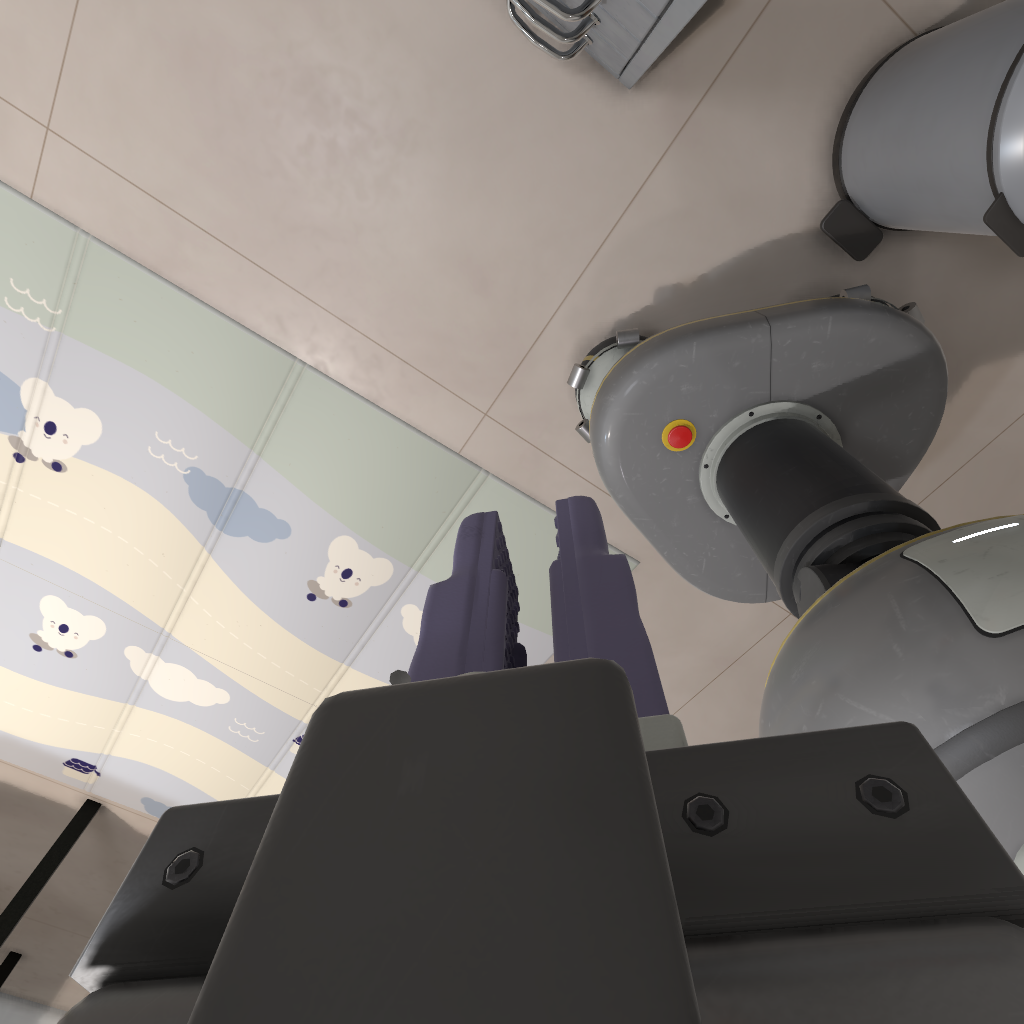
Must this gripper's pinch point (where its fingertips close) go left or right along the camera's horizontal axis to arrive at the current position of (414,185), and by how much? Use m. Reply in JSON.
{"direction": "left", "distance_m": 0.159}

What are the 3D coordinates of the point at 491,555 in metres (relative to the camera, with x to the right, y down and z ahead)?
(-0.005, 0.010, 0.133)

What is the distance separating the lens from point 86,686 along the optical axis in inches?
56.61

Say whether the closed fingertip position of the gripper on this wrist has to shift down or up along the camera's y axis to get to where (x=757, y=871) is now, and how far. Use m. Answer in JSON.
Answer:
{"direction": "down", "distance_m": 0.025}

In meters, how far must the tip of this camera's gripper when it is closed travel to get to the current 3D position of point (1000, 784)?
0.314

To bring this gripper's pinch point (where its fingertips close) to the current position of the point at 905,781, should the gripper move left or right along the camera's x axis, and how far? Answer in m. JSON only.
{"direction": "right", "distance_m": 0.034}

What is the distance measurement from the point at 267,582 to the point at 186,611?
0.221 metres

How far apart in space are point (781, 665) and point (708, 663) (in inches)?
39.17

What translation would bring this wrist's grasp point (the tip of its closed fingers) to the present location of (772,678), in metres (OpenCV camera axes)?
(0.187, 0.114, 0.271)

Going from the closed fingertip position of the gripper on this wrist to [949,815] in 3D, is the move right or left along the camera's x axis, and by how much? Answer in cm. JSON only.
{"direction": "right", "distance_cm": 3.6}

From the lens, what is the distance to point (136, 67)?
0.845m

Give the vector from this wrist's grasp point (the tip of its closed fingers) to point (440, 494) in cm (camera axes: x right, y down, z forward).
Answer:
(-14.9, -4.5, 99.6)

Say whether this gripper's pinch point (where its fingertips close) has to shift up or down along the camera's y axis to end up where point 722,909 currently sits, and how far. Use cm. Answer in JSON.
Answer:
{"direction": "down", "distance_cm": 2.7}

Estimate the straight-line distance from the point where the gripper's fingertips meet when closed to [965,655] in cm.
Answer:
29.6

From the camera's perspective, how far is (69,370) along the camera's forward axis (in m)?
1.057

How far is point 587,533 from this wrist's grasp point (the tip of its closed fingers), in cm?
2.8

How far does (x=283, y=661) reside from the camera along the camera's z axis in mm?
1378

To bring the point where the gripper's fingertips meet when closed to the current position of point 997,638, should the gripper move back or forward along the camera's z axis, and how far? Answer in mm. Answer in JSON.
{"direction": "forward", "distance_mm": 153}

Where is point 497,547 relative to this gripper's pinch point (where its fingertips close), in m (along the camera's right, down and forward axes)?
(-0.010, -0.001, -0.017)

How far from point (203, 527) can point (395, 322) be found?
606mm
